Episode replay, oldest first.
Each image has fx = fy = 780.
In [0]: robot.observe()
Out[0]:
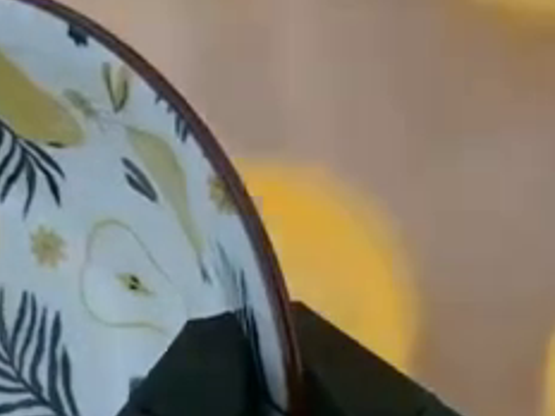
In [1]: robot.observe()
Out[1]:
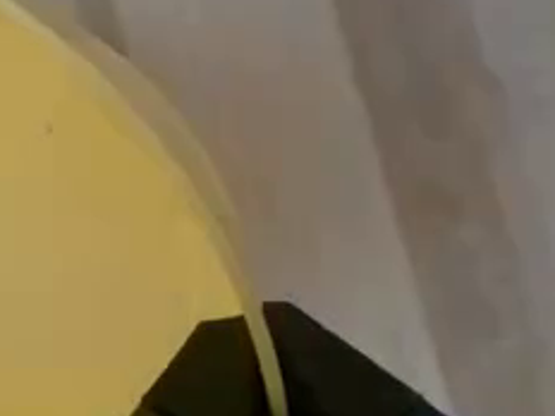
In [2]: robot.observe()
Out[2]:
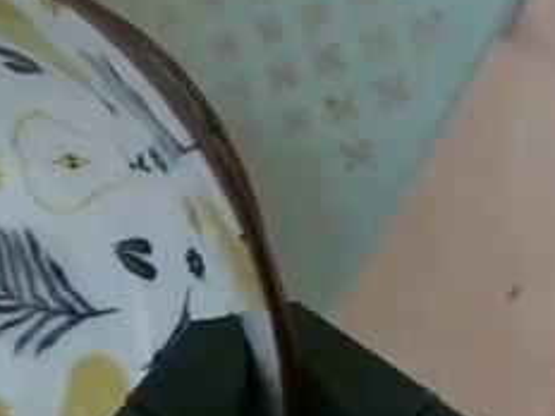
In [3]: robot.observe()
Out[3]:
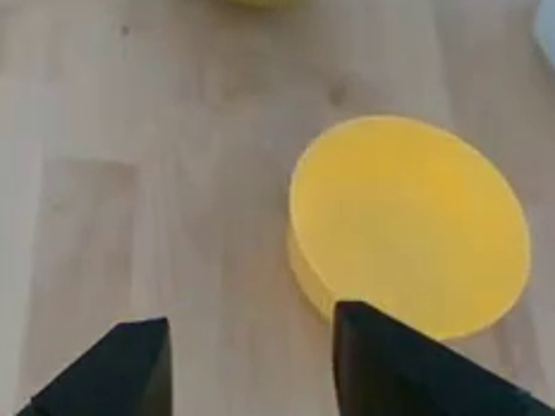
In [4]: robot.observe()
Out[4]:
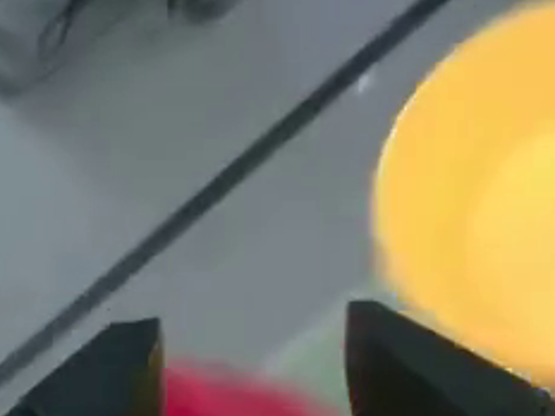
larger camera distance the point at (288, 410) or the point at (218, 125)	the point at (218, 125)
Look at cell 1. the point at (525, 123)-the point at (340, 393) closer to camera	the point at (340, 393)
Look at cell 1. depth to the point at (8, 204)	12.2 centimetres
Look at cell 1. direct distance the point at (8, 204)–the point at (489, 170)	9.0 centimetres
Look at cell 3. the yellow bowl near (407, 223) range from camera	42.8 centimetres
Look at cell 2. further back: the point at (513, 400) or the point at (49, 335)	the point at (513, 400)
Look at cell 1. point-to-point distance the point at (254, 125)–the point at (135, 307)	4.6 centimetres
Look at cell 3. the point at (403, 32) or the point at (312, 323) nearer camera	the point at (312, 323)
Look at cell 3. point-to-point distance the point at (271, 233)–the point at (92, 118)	11.6 centimetres
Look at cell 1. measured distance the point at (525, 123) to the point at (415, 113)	2.0 centimetres
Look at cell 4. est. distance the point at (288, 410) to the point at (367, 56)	164.5 centimetres
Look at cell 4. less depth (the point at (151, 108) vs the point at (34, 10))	the point at (151, 108)
